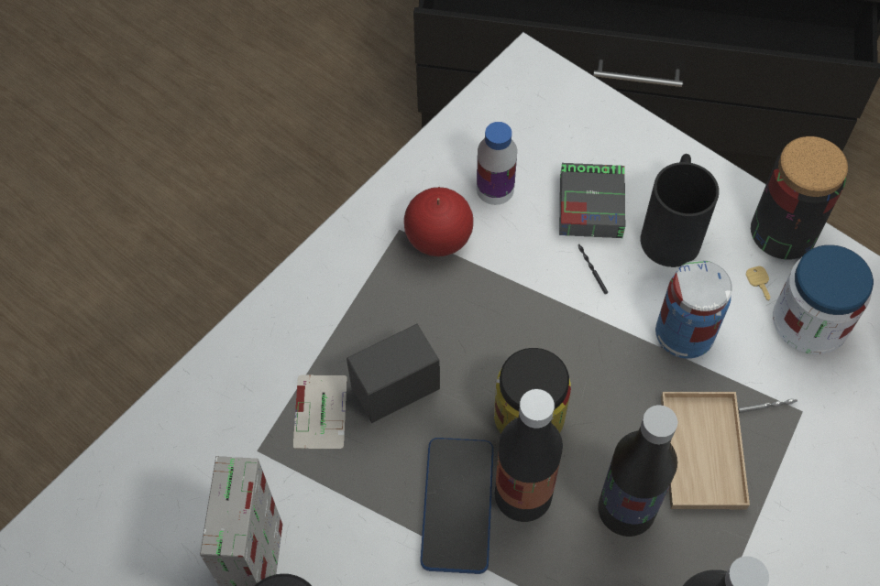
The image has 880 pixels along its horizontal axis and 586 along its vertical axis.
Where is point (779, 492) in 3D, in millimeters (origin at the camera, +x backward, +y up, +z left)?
(-1278, -208, -354)

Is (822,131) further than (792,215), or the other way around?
(822,131)

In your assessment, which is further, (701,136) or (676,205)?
(701,136)

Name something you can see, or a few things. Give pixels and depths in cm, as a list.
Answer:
- phone [457, 505]: 126.4 cm
- key [758, 279]: 139.7 cm

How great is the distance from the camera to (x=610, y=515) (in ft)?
4.030

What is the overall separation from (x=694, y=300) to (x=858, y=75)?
1094 mm

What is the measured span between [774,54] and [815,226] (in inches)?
35.10

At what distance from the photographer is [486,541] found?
1.245m

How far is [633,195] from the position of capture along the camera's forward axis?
1458 millimetres

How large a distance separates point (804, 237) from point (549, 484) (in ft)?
1.404

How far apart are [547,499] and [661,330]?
0.238 meters

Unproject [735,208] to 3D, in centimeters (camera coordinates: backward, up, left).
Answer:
(-144.9, 10.0, -35.0)

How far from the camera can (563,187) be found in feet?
4.699

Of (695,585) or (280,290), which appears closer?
(695,585)

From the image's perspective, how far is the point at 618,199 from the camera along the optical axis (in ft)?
4.671

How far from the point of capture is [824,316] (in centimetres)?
128.0

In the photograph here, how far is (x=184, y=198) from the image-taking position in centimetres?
258.7

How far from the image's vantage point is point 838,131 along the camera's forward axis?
231.4 cm
